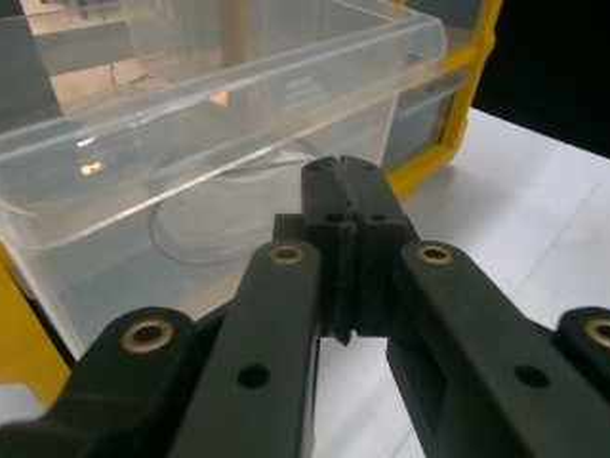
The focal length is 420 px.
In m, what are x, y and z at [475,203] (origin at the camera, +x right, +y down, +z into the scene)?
(0.158, -0.024, 0.381)

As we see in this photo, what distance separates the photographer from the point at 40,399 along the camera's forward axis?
0.636 feet

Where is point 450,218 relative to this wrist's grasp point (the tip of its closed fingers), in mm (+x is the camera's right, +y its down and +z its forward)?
(123, -5, 255)

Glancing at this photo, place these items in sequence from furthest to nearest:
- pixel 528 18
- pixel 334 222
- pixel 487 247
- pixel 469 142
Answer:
1. pixel 528 18
2. pixel 469 142
3. pixel 487 247
4. pixel 334 222

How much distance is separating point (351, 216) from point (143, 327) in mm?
51

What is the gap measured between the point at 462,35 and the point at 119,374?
35.3cm

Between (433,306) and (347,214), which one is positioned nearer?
(433,306)

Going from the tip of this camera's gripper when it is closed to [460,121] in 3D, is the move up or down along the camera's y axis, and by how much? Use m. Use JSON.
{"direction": "up", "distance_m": 0.097}

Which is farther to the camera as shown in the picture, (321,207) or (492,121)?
(492,121)

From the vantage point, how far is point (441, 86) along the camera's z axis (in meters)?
0.330

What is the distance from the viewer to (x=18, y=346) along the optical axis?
170mm

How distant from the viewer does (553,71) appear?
0.963 m

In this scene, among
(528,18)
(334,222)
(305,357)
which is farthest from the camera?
(528,18)

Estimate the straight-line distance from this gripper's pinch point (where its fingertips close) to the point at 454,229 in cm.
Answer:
27.3

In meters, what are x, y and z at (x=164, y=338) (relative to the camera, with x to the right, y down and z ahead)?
(-0.022, 0.017, 0.064)

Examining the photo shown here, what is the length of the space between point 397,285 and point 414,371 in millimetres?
17

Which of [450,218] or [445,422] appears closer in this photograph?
[445,422]

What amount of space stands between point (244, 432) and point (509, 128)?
542 mm

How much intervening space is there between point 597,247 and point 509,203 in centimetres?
7.9

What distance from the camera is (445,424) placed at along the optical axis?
6.6cm

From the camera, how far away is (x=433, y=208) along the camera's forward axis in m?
0.371

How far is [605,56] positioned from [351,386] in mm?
1007

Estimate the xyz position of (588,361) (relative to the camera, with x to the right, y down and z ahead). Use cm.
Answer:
(4.2, 1.9, 6.0)

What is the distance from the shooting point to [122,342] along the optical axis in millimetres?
63

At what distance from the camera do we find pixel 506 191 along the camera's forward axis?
39.9 cm

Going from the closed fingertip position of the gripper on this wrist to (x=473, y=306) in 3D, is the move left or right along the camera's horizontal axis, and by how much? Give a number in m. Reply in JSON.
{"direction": "right", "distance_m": 0.022}

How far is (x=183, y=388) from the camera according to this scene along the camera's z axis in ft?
0.199
